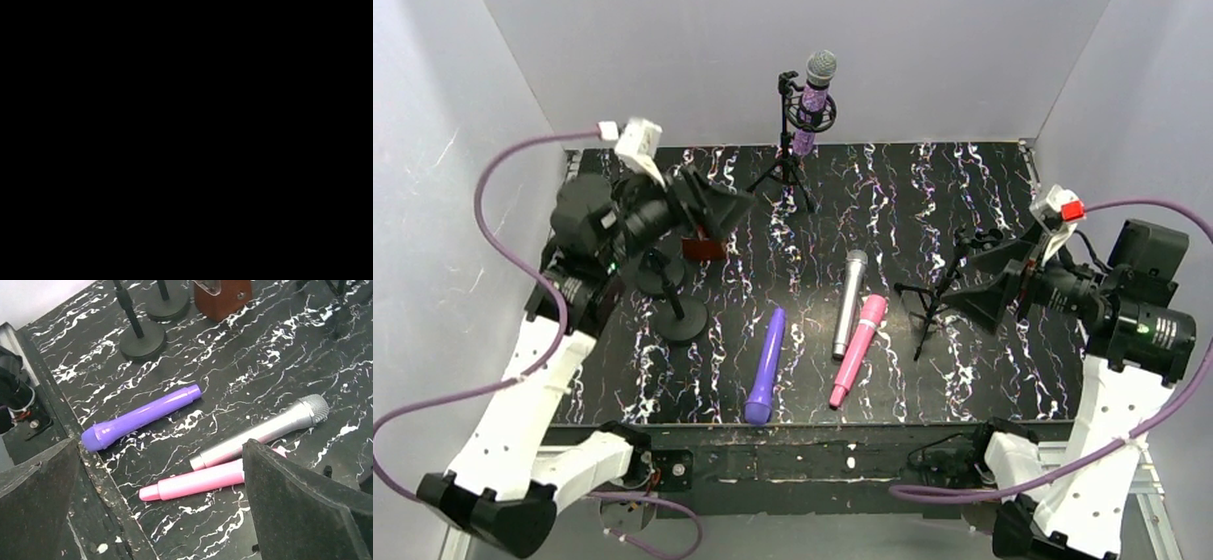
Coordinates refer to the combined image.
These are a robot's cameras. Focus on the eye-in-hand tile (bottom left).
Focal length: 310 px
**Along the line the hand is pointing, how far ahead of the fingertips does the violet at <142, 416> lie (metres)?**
Something like 0.272 m.

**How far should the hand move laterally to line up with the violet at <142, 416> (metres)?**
Probably 0.035 m to the left.

